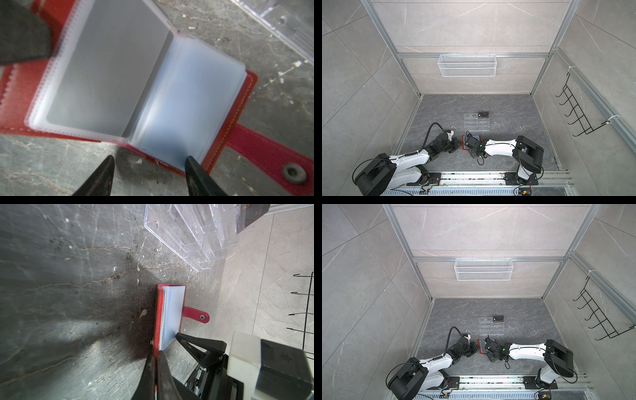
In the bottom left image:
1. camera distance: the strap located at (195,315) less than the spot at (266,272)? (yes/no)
Yes
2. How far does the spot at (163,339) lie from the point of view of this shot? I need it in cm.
Roughly 16.3 cm.
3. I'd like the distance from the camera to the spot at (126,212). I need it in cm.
It's about 10.0 cm away.
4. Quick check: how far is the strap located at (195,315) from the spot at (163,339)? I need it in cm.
Somewhere around 8.2 cm.
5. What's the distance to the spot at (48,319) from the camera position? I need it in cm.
I'd estimate 6.9 cm.
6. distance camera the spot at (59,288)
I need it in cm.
The depth is 7.1 cm.
